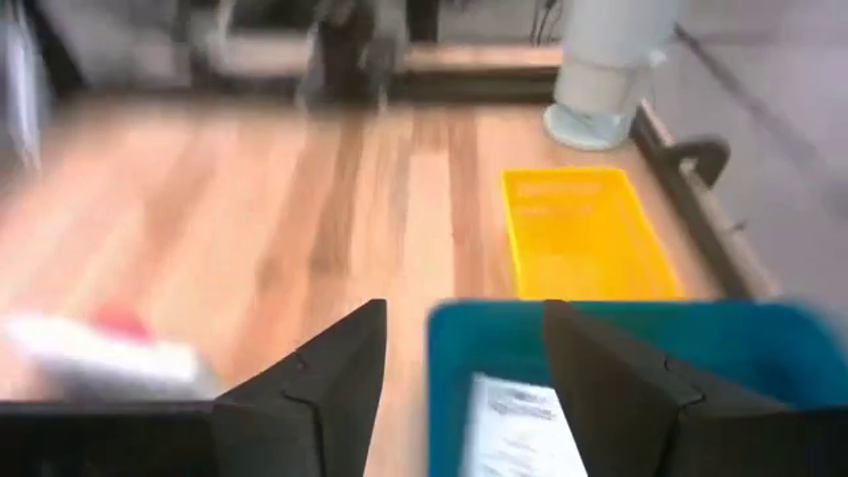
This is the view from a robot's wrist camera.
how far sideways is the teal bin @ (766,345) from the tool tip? 22.9 centimeters to the right
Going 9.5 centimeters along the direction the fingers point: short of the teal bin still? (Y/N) Y
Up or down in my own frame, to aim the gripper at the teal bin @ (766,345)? down
